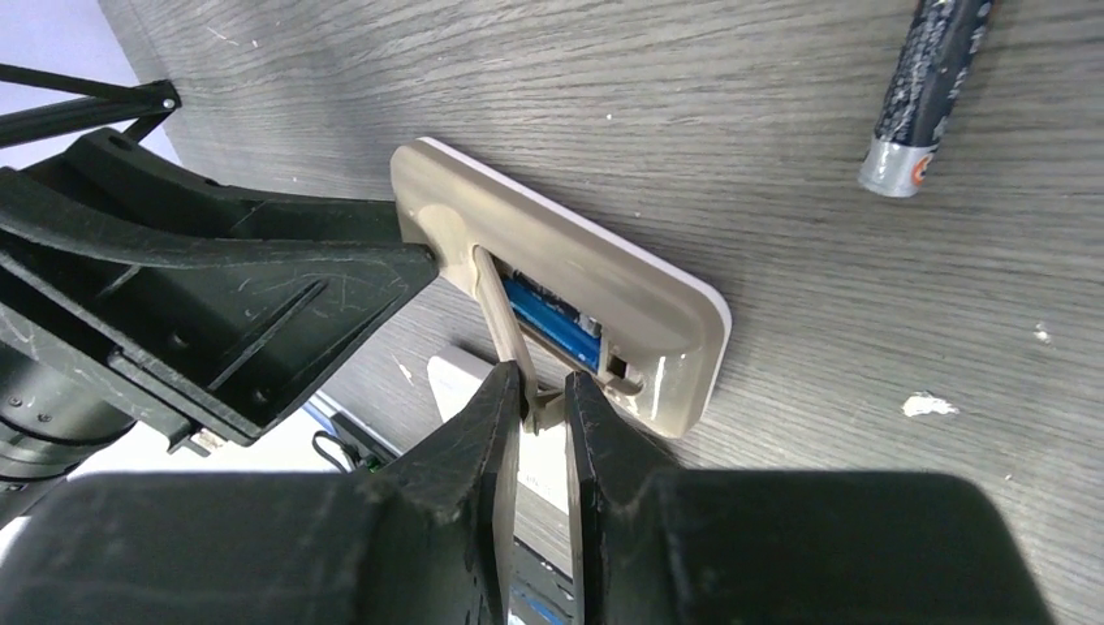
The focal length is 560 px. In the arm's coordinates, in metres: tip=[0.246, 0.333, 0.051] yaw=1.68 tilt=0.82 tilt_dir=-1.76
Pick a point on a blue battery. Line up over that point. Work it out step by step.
Blue battery: pixel (534, 311)
Where the gripper would land: (584, 350)
Offset right in the image ~ -0.021 m
Offset up in the image ~ 0.003 m
Image right, in the arm's axes = (cos(yaw), sin(yaw)) = (cos(1.68), sin(1.68)) = (-0.109, 0.994)
Image up, in the arm's axes = (-sin(yaw), cos(yaw)) = (-0.994, -0.109)
Move = offset right * image right + offset up * image up = -0.021 * (-0.109, 0.994) + 0.003 * (-0.994, -0.109) = (-0.001, -0.021) m
Goal = tip + move = (0.246, 0.333) + (-0.001, -0.021) = (0.245, 0.312) m
Distance to move = sqrt((-0.001)**2 + (-0.021)**2) = 0.021 m
Lined up before the move (within 0.02 m)? 0.021 >= 0.02, so no
